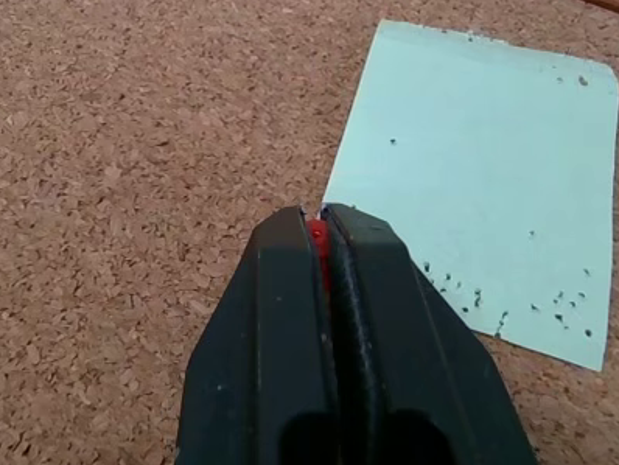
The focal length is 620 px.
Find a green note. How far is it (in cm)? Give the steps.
Pixel: (487, 185)
Edges: (335, 158), (612, 219)
Size in the image = √((612 − 335)² + (219 − 158)²) = 284 px
True size ≈ 5.2 cm
Distance from the camera = focal length × true size / size in the image = 620 × 5.2 / 284 = 11.4 cm
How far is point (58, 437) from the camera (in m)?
0.088
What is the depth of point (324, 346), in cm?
6.6
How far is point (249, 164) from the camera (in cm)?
11.8
